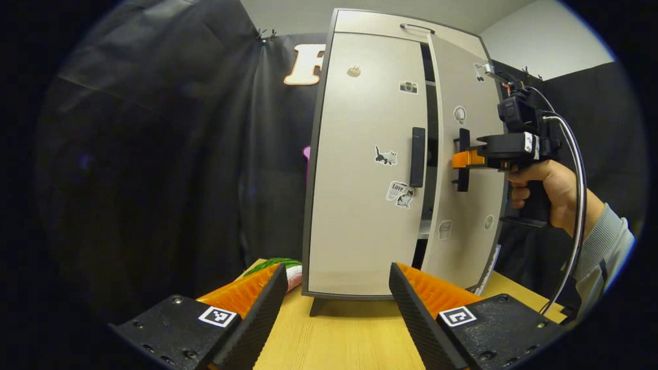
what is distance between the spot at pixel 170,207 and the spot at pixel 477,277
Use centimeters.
That's roughly 86cm.
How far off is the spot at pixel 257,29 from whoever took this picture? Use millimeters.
It's roughly 709mm from the lens.
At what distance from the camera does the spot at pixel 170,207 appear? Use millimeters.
Around 475mm.
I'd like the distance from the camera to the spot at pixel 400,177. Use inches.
17in, roughly.
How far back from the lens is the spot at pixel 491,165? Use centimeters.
I'd estimate 23cm.
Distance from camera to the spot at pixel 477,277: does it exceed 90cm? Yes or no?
no
